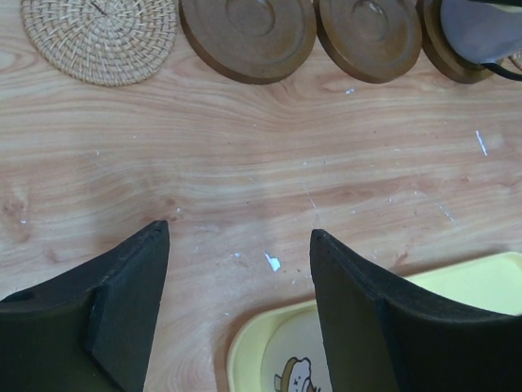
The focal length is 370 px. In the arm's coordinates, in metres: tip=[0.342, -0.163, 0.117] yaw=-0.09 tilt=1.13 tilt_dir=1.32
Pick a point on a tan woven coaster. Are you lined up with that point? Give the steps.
Tan woven coaster: pixel (99, 16)
Spot straight below the gripper: (188, 249)
Offset right in the picture: about -0.072 m
Offset up in the picture: about 0.148 m
Picture right, in the arm's axes = (cos(yaw), sin(yaw)) = (cos(-0.09), sin(-0.09)) = (0.996, -0.090)
Picture up, in the arm's axes = (-sin(yaw), cos(yaw)) = (0.090, 0.996)
Move = offset right * picture right + offset up * picture up = -0.072 * (0.996, -0.090) + 0.148 * (0.090, 0.996) = (-0.058, 0.154) m
New position = tip + move = (0.342, -0.163) + (-0.058, 0.154) = (0.284, -0.009) m
Distance to move = sqrt((-0.058)^2 + 0.154^2) = 0.165 m
Lined up (within 0.02 m)? 0.165 >= 0.02, so no
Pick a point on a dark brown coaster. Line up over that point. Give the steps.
Dark brown coaster: pixel (246, 10)
Spot straight below the gripper: (188, 249)
Offset right in the picture: about 0.031 m
Offset up in the picture: about 0.181 m
Picture right, in the arm's axes = (cos(yaw), sin(yaw)) = (cos(-0.09), sin(-0.09)) = (0.996, -0.090)
Picture up, in the arm's axes = (-sin(yaw), cos(yaw)) = (0.090, 0.996)
Move = offset right * picture right + offset up * picture up = 0.031 * (0.996, -0.090) + 0.181 * (0.090, 0.996) = (0.047, 0.177) m
New position = tip + move = (0.342, -0.163) + (0.047, 0.177) = (0.389, 0.014) m
Distance to move = sqrt(0.047^2 + 0.177^2) = 0.183 m
Lined up before the move (within 0.02 m)? 0.183 >= 0.02, so no
